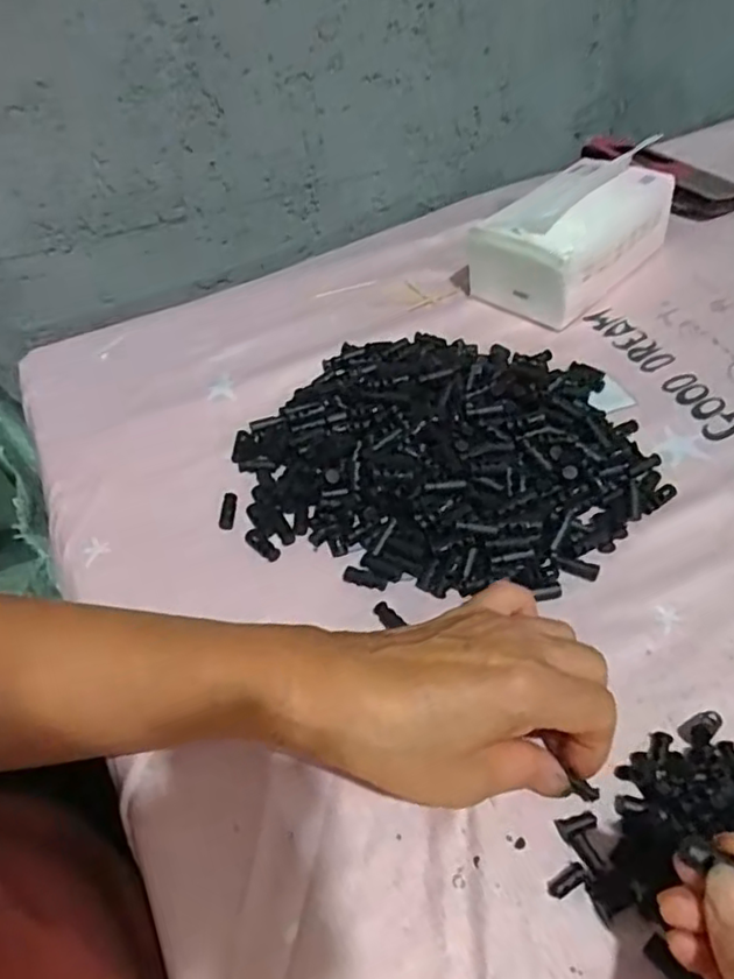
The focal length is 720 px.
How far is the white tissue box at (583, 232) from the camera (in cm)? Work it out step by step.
Opposite edges: (475, 298), (672, 175)
Real size ≈ 18.8 cm
Apparent size = √((672 - 475)² + (298 - 175)²) = 232 px
Depth = focal length × real size / apparent size = 720 × 18.8 / 232 = 58.3 cm
